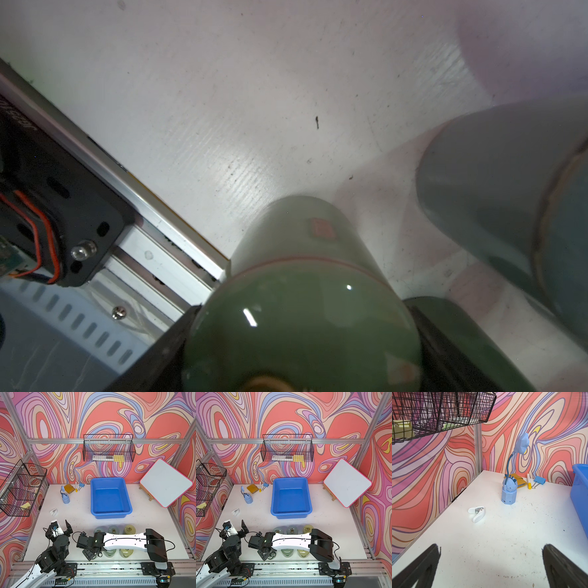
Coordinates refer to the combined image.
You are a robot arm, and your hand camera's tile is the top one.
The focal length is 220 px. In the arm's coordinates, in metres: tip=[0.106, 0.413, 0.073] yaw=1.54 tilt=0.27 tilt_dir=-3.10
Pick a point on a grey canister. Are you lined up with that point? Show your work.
Grey canister: at (516, 218)
Where the gripper would land: (311, 251)
Gap right in the picture ≈ 0.065 m
Gap up in the picture ≈ 0.047 m
Picture right, in the arm's axes = (cos(yaw), sin(yaw)) = (cos(1.54), sin(1.54)) = (0.031, 1.000)
Picture up, in the arm's axes = (-sin(yaw), cos(yaw)) = (-1.000, 0.031)
Move = gap right × picture right + gap up × picture up = 0.065 × (0.031, 1.000) + 0.047 × (-1.000, 0.031) = (-0.045, 0.066) m
Target = tip + move = (0.106, 0.413) + (-0.045, 0.066) = (0.061, 0.479) m
Distance to move = √((-0.045)² + 0.066²) = 0.080 m
Lined up (within 0.02 m)? 0.080 ≥ 0.02, so no
